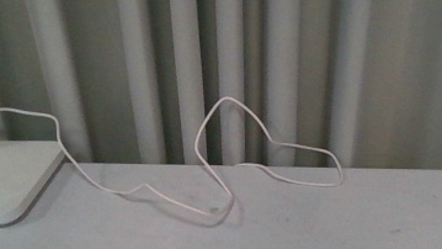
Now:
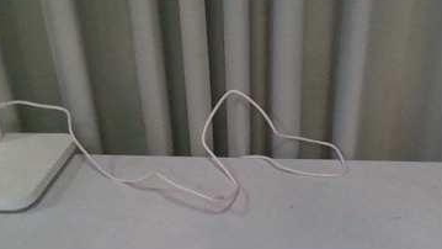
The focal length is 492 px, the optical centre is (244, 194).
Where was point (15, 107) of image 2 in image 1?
[1, 114]
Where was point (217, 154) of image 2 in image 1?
[210, 162]
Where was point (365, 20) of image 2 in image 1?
[363, 24]
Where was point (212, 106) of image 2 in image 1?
[205, 113]
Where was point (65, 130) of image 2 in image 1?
[54, 137]
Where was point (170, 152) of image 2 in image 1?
[163, 159]
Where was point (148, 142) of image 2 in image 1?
[140, 149]
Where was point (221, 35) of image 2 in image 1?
[213, 39]
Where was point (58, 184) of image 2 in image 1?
[46, 195]
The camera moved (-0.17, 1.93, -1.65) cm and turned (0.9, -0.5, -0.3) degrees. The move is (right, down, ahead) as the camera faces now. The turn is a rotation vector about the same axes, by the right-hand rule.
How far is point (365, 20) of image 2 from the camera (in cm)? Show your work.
Same point in image 1: (363, 24)
Lens distortion: small
With the camera's turn undone = (363, 24) rotated by (-0.9, 0.5, 0.3) degrees = (368, 33)
Disparity in y = 33 - 20 = 13 px
Pixels from centre = 33 - 194 = -161 px
Depth = (focal length * move down - pixels from centre * move ahead) / disparity = (492 * 1.93 - (-161) * (-1.65)) / 13 = (949.56 - 265.65) / 13 = 683.91 / 13 = 52.6 cm
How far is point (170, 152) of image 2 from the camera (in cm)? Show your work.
Same point in image 1: (163, 159)
Lens distortion: small
With the camera's turn undone = (163, 159) rotated by (-0.9, 0.5, 0.3) degrees = (168, 166)
Disparity in y = 166 - 152 = 14 px
Pixels from centre = 166 - 194 = -28 px
Depth = (focal length * move down - pixels from centre * move ahead) / disparity = (492 * 1.93 - (-28) * (-1.65)) / 14 = (949.56 - 46.2) / 14 = 903.36 / 14 = 64.5 cm
